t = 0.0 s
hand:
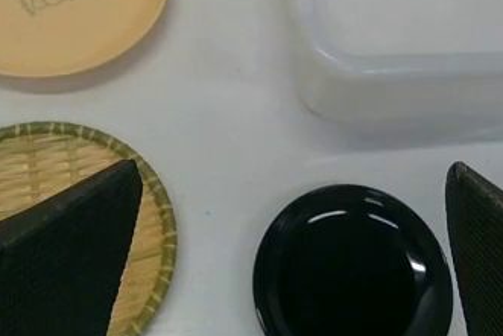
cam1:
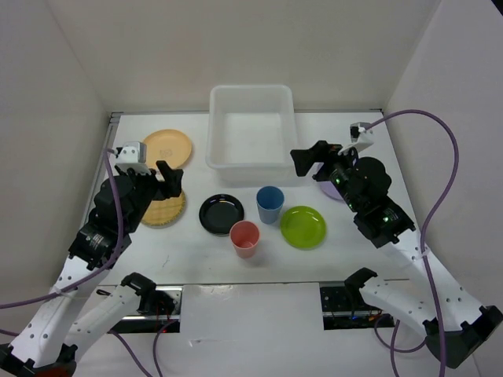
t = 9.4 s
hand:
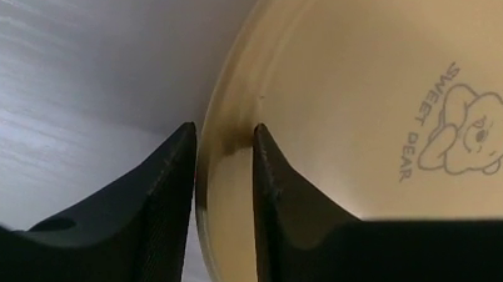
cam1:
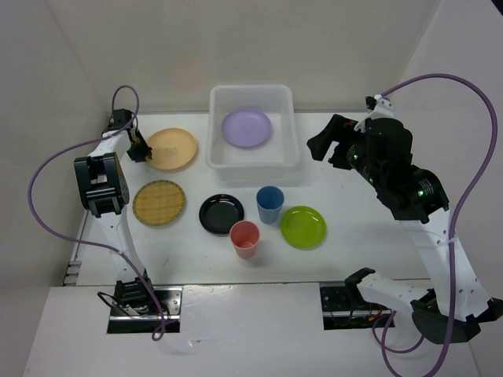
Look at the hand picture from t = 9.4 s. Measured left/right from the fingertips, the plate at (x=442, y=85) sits 7.1 cm right.
